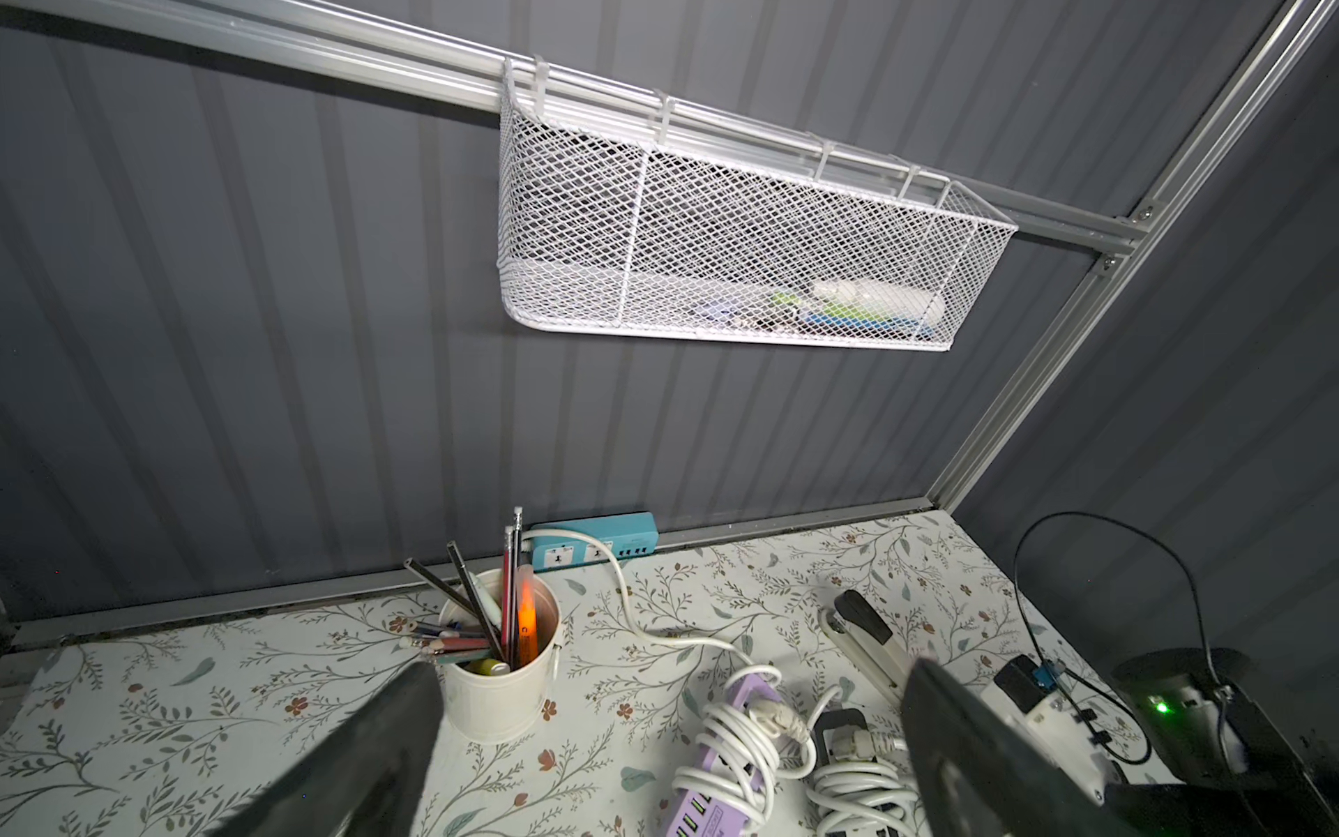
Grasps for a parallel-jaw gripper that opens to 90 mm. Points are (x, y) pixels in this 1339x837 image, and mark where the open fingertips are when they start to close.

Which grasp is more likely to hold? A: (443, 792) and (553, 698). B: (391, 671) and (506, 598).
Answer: B

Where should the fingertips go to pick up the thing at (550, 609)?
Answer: [[380, 596], [492, 561]]

